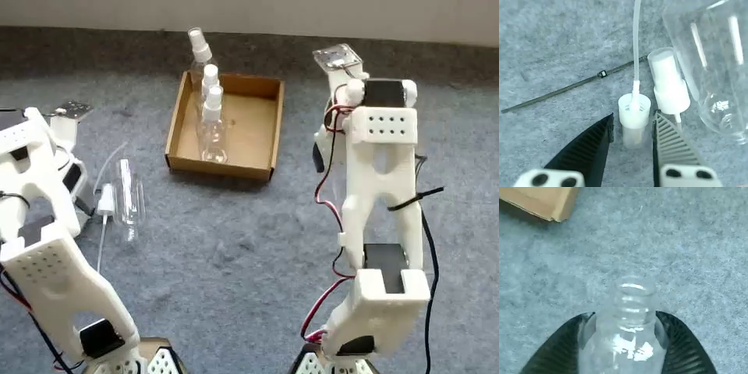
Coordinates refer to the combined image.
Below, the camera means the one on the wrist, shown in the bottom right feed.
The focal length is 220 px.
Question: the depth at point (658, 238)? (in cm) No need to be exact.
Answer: 21 centimeters

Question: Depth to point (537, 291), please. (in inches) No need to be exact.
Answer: 9 inches

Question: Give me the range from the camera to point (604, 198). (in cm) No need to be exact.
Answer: 20 centimeters

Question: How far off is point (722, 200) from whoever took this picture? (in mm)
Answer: 202 millimeters

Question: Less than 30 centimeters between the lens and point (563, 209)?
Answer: yes

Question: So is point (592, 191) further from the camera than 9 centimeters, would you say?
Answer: yes

